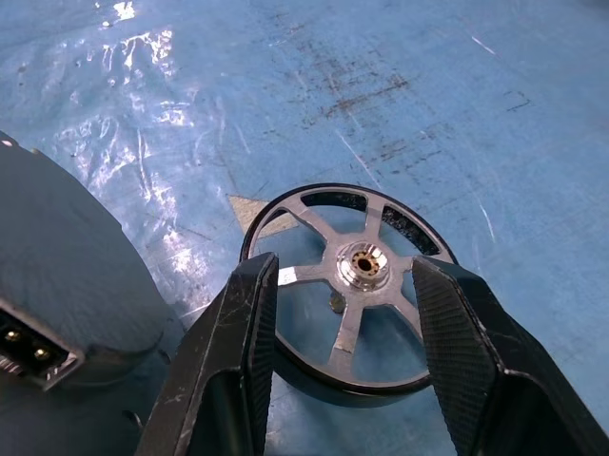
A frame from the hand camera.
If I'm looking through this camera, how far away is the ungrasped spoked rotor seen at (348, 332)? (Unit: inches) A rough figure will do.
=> 5
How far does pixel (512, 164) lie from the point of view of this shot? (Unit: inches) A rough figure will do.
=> 7
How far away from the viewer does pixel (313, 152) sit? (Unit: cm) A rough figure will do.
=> 20
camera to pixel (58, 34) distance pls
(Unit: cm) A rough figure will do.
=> 27
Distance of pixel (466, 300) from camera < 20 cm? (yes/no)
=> yes
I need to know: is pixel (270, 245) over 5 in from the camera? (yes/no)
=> yes
